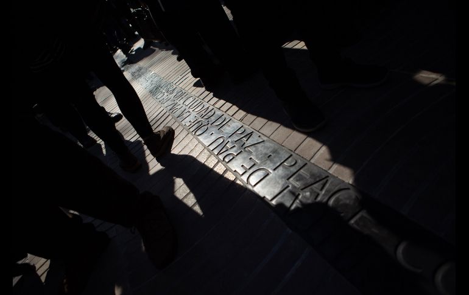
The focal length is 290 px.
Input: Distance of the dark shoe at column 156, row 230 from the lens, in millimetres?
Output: 936
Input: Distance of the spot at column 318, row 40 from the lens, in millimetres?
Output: 1018
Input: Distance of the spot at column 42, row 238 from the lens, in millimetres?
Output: 950
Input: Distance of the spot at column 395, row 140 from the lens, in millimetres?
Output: 817
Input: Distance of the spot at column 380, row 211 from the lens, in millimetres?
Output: 699
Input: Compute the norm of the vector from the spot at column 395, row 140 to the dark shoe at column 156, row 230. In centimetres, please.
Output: 77.6
